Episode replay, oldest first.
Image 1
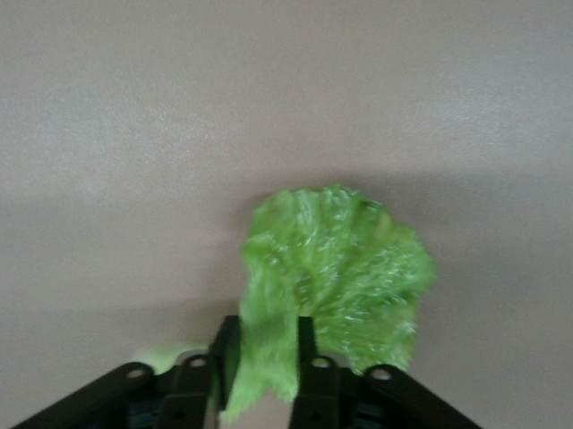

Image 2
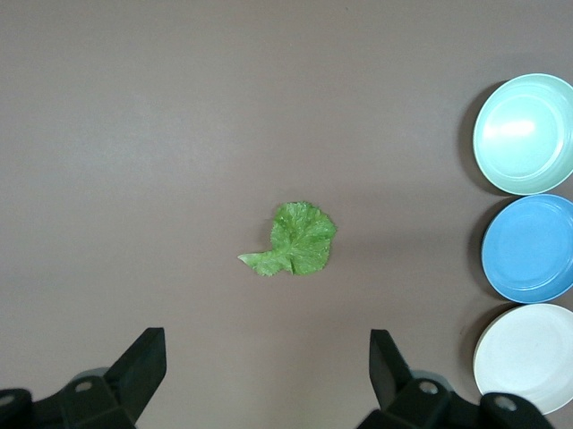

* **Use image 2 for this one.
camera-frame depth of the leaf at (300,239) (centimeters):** 60
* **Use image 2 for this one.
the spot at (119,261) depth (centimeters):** 60
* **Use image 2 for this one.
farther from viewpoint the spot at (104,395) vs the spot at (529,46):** spot at (529,46)
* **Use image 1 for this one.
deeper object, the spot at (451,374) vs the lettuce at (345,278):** spot at (451,374)
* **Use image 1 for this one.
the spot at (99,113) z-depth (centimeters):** 18
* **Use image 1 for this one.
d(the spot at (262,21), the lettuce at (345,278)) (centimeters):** 14
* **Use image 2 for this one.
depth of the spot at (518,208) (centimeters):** 61
